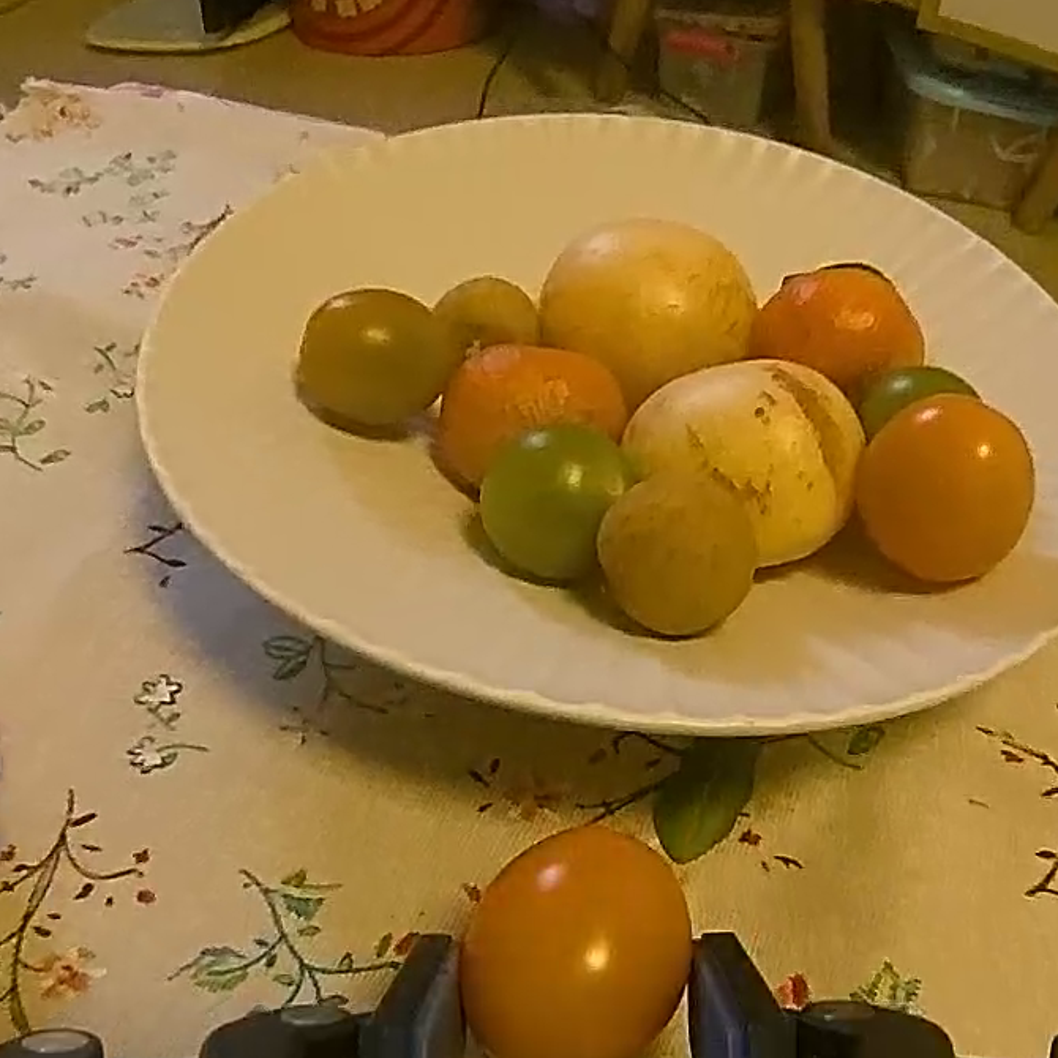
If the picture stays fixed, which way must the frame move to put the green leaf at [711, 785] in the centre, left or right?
Right.

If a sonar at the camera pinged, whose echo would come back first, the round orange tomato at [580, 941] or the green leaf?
The round orange tomato.

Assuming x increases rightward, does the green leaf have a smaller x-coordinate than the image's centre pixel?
No.

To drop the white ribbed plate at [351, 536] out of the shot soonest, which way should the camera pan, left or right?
Right.

